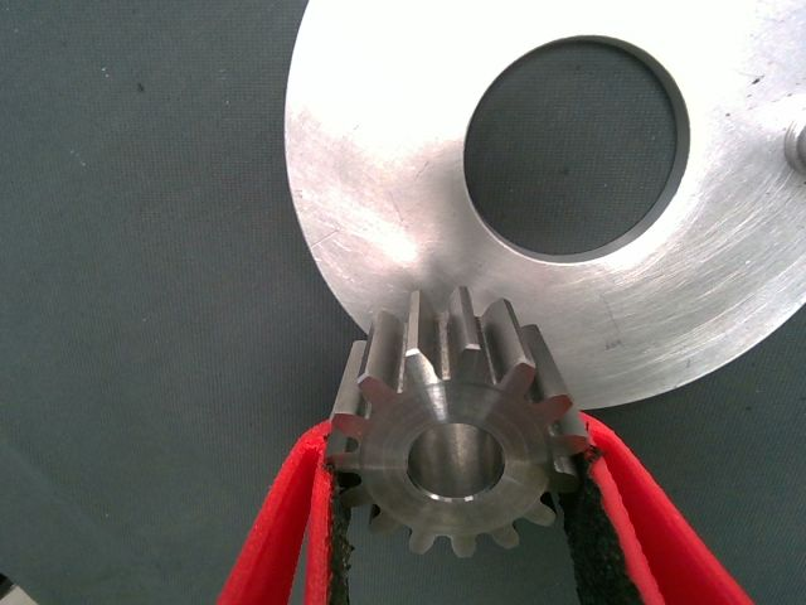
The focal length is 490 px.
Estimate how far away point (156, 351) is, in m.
0.150
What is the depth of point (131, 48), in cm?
11.9
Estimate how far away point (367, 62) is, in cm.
11.0
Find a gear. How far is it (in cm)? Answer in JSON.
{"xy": [457, 425], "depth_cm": 8.1}
